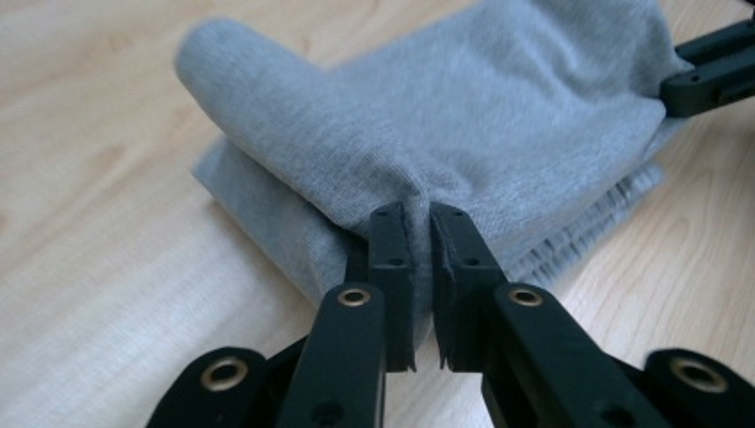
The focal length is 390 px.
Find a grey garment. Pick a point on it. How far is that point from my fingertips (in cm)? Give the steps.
Where the fingertips would meet: at (410, 240), depth: about 11.4 cm
Grey garment: at (495, 118), depth: about 18.1 cm
Ahead = object depth - fingertip depth = 18.1 - 11.4 = 6.7 cm
Right of the fingertips: about 4.6 cm
Down from the fingertips: about -5.2 cm
Total distance = sqrt(ahead^2 + right^2 + down^2) = sqrt(6.7^2 + 4.6^2 + (-5.2)^2) = 9.6 cm
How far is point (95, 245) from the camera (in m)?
0.153
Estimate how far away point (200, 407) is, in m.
0.052
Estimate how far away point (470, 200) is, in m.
0.127
